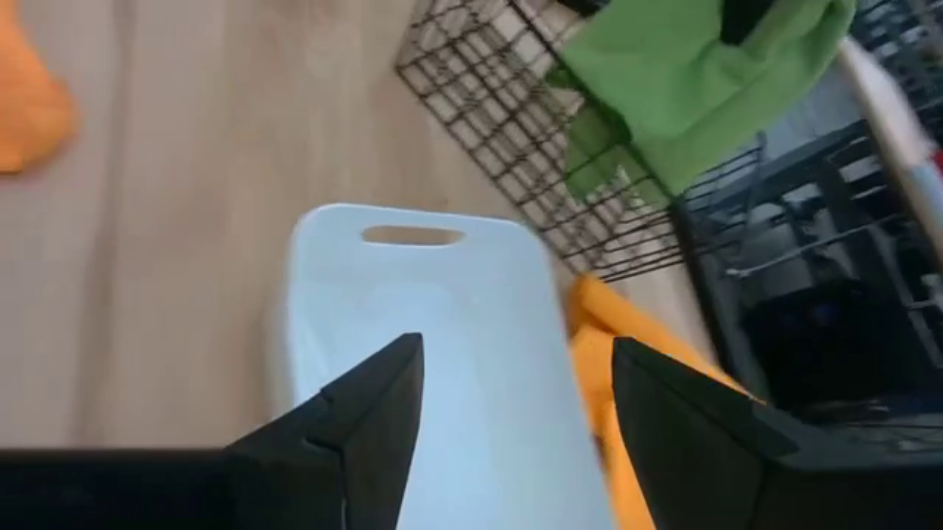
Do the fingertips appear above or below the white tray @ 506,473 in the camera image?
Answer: In the camera image, the fingertips are above the white tray @ 506,473.
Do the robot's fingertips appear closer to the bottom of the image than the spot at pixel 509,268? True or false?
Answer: True.
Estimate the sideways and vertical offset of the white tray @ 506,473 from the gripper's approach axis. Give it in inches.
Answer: The sideways and vertical offset from the gripper's axis to the white tray @ 506,473 is 0.3 in right and 6.1 in down.
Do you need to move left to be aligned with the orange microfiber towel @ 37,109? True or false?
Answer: True.
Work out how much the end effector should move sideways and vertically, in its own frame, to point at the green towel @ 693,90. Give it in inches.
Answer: In the gripper's frame, pointing the fingers straight at the green towel @ 693,90 calls for a shift of 4.9 in right and 2.2 in up.
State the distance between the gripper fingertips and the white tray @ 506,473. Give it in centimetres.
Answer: That's about 19.6 cm.
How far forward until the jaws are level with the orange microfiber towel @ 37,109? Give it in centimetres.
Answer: 12.3 cm forward.
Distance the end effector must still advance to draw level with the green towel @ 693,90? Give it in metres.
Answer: Roughly 0.216 m ahead of the tips.
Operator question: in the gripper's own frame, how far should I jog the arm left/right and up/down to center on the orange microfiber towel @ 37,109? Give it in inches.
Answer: Move the gripper 8.0 in left and 1.9 in up.
